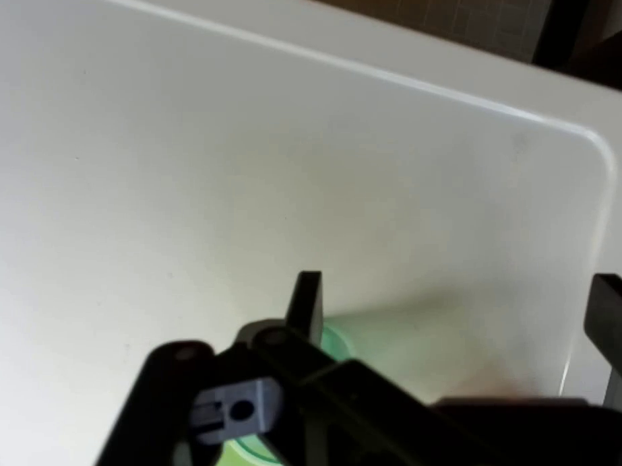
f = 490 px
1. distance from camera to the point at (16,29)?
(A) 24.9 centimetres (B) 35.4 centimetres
(B)
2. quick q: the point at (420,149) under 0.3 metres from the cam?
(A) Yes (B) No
(B)
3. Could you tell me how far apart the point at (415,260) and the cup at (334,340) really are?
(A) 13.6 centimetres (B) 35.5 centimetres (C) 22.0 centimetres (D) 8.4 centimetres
(D)
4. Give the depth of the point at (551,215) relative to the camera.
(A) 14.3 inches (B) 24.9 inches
(A)
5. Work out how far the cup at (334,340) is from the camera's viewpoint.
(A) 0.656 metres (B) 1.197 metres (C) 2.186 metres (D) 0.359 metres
(D)
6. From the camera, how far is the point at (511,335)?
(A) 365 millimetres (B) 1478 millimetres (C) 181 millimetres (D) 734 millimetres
(A)
